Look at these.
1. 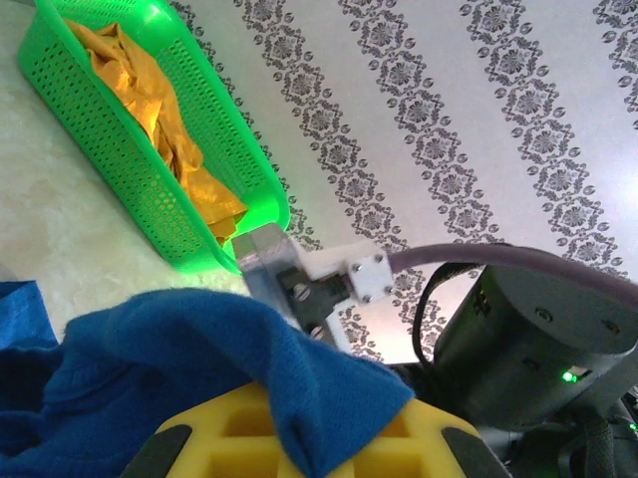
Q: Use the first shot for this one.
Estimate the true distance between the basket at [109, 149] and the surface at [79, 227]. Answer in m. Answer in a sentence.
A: Measured point to point, the basket at [109, 149] and the surface at [79, 227] are 0.087 m apart.
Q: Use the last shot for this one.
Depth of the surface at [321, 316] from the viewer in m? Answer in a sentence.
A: The distance between the lens and the surface at [321, 316] is 0.152 m.
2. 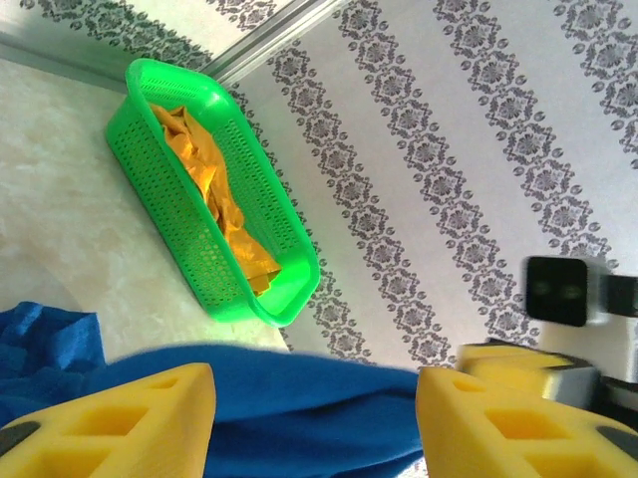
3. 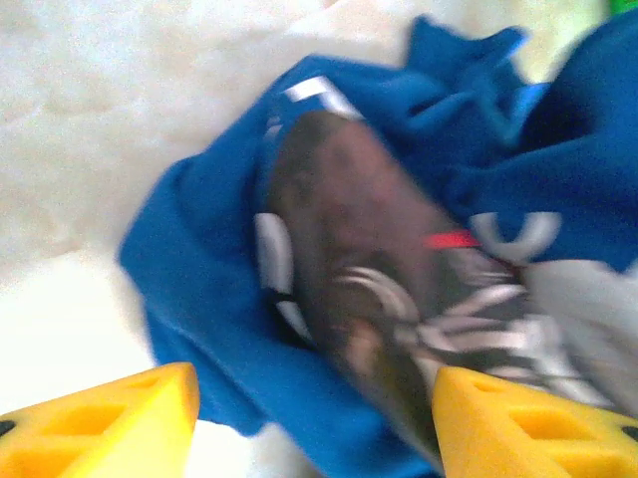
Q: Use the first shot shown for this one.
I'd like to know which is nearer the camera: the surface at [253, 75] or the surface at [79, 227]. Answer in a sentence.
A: Between the surface at [253, 75] and the surface at [79, 227], the one closer to the camera is the surface at [79, 227].
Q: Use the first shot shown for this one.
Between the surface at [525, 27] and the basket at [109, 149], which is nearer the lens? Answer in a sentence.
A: Depth-wise, of the basket at [109, 149] and the surface at [525, 27], the nearer is the basket at [109, 149].
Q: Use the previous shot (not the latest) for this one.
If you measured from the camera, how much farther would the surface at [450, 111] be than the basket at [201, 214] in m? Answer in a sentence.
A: The surface at [450, 111] is farther from the camera than the basket at [201, 214] by 0.157 m.
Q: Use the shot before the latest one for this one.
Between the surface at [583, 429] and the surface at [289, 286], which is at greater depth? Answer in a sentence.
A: Of the surface at [583, 429] and the surface at [289, 286], the camera is farther from the surface at [289, 286].
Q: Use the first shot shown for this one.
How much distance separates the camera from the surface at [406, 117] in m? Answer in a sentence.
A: The camera is separated from the surface at [406, 117] by 0.576 m.
